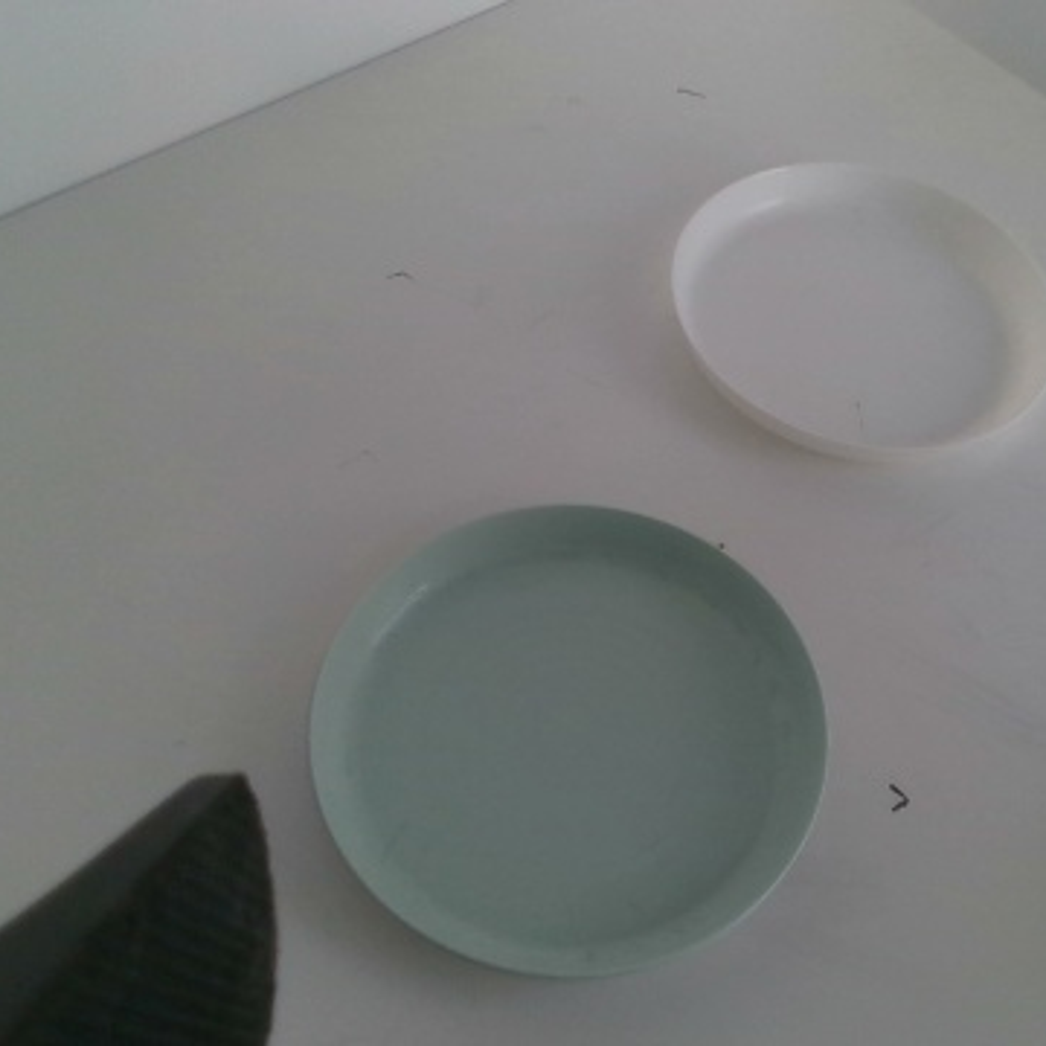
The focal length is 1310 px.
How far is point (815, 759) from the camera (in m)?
0.504
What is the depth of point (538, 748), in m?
0.511
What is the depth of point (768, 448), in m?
0.616
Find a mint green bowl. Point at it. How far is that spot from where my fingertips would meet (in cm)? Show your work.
Where the fingertips would meet: pixel (679, 866), depth: about 11.9 cm
Mint green bowl: pixel (568, 701), depth: about 52.5 cm
Ahead = object depth - fingertip depth = 52.5 - 11.9 = 40.6 cm
Right of the fingertips: about -3.1 cm
Down from the fingertips: about 4.0 cm
Distance = sqrt(ahead^2 + right^2 + down^2) = sqrt(40.6^2 + (-3.1)^2 + 4.0^2) = 40.9 cm
